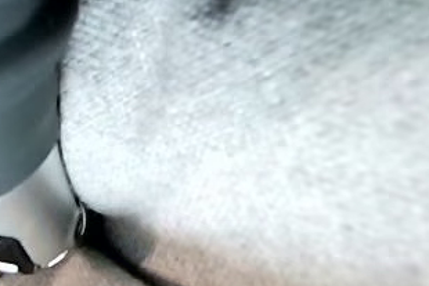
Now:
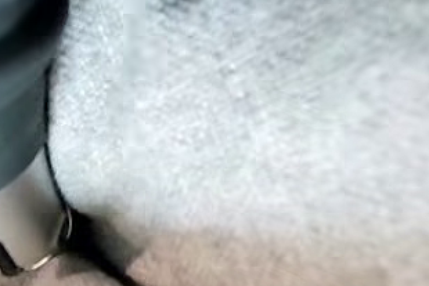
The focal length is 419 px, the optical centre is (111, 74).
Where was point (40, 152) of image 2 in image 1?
on the gripper
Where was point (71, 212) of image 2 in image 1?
on the gripper
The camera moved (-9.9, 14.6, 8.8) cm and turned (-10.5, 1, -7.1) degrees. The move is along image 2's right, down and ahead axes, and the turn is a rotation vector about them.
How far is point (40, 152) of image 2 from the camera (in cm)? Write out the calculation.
Same point in image 1: it moves with the camera, so can't triangulate
Depth by eye ≈ 7.2 cm
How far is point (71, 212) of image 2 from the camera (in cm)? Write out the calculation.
Same point in image 1: it moves with the camera, so can't triangulate
Depth by eye ≈ 8.2 cm
